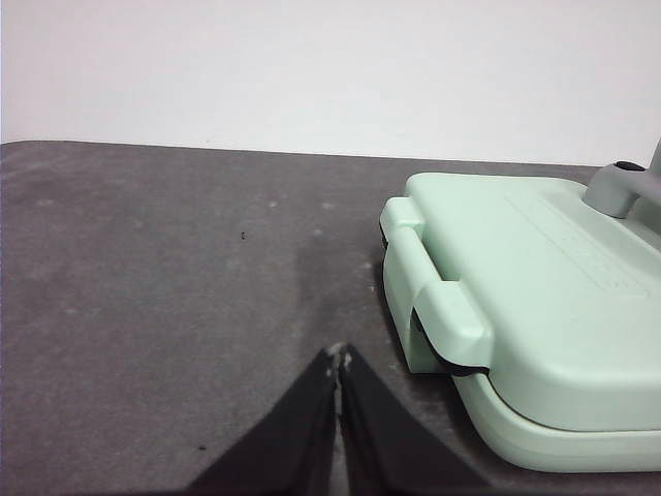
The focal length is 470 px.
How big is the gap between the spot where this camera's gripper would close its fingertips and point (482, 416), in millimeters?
138

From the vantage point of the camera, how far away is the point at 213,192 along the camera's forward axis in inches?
21.23

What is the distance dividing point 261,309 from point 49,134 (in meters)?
0.49

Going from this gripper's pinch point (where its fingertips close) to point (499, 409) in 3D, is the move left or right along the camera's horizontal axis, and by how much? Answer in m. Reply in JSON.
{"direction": "right", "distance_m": 0.074}

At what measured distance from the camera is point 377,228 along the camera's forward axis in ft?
1.61

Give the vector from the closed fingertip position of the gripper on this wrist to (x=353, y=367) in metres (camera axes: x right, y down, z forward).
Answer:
(0.002, -0.003, -0.018)

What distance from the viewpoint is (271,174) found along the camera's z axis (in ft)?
2.00

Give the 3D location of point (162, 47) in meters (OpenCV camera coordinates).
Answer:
(-0.228, -0.262, 0.613)

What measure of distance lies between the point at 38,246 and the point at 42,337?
0.435ft

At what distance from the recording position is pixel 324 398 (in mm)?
93

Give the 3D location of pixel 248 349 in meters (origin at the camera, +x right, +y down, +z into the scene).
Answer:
(-0.059, 0.067, 0.310)

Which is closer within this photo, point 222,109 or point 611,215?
point 611,215

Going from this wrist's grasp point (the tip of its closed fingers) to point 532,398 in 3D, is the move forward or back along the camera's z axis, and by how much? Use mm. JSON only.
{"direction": "forward", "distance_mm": 87}

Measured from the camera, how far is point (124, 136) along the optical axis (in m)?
0.66

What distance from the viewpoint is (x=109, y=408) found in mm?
259

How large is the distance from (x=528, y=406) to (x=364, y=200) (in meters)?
0.37

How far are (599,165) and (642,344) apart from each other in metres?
0.64

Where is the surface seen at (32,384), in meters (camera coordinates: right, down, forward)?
(-0.174, 0.078, 0.268)

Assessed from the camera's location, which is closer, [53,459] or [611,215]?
[53,459]

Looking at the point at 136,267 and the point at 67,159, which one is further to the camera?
the point at 67,159

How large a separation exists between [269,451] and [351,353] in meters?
0.04

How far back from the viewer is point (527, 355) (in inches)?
8.32

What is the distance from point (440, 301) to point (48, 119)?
0.62m

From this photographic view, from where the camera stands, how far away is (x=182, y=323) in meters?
0.33

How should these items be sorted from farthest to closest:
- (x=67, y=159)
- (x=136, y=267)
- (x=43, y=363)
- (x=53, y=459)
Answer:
(x=67, y=159), (x=136, y=267), (x=43, y=363), (x=53, y=459)

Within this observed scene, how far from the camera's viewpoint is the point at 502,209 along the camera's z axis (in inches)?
13.40

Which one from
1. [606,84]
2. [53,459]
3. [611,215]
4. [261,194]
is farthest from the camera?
[606,84]
